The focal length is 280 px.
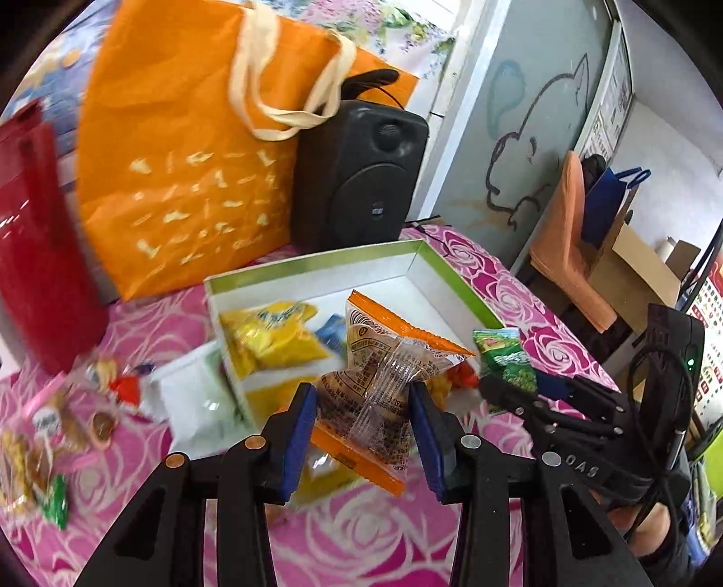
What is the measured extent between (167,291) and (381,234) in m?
0.270

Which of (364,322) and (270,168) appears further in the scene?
(270,168)

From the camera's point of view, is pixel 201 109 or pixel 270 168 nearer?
pixel 201 109

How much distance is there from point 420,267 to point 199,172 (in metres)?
0.306

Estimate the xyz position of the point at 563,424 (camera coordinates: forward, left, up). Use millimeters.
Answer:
(120, -115, -62)

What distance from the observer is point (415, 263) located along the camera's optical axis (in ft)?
1.266

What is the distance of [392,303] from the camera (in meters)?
0.367

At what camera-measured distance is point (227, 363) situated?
18.3 cm

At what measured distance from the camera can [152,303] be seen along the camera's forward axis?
10.56 inches

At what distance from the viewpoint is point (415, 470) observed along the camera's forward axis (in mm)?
227

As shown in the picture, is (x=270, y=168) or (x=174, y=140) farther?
(x=270, y=168)

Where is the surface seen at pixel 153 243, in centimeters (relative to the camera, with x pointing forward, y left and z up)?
(21.5, 21.1, 7.4)

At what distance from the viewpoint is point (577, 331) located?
3.437 feet

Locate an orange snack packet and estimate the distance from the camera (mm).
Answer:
[384, 384], 112 mm

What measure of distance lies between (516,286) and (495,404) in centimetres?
41.3

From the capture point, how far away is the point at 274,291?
29.0 cm

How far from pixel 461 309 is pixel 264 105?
1.067ft

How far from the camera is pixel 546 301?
1149 millimetres
